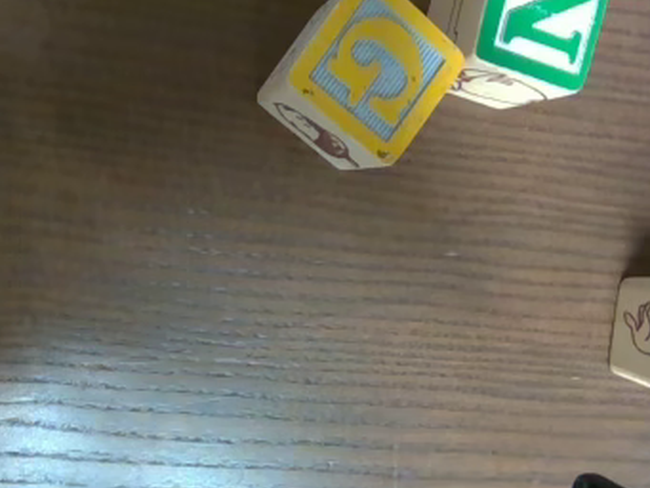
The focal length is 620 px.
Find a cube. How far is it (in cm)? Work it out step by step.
Position in the image: (359, 81)
Edge pixels: (305, 29), (423, 123)
Size in pixels = √((423 - 305)² + (123 - 29)²) = 151 px
Actual size ≈ 3.2 cm
Depth = focal length × actual size / size in pixels = 620 × 3.2 / 151 = 13.1 cm
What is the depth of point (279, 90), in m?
0.135
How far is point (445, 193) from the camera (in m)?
0.170
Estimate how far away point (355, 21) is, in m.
0.128
